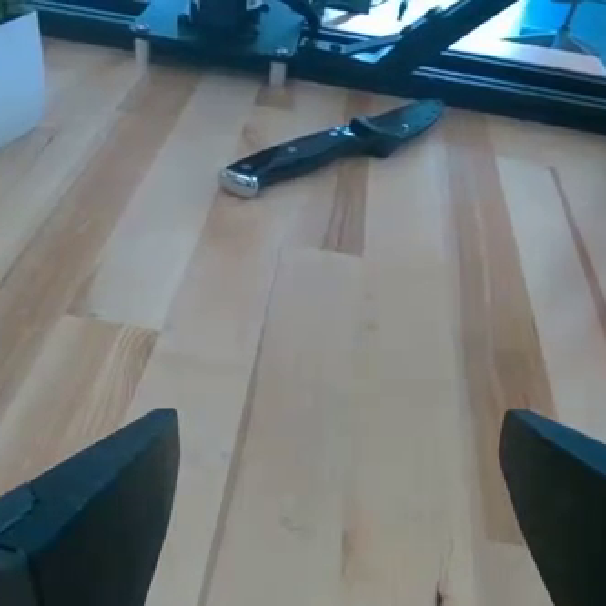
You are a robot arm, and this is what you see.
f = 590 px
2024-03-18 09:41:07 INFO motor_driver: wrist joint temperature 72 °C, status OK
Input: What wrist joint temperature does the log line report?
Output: 72 °C
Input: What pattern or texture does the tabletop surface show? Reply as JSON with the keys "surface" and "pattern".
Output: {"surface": "tabletop", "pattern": "wood grain in joined strips of lighter and darker tones"}
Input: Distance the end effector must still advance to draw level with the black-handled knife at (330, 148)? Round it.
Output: 0.30 m
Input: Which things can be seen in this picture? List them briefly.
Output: Knife, wooden tabletop, two gripper fingers, black frame, white object
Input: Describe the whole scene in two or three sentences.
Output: A black-handled knife in a dark sheath lies on a light wooden tabletop made of joined strips. Two dark gripper fingers reach in from the lower left and lower right corners. Along the back are a black frame and some dark metal equipment, with part of a white object at the left edge.
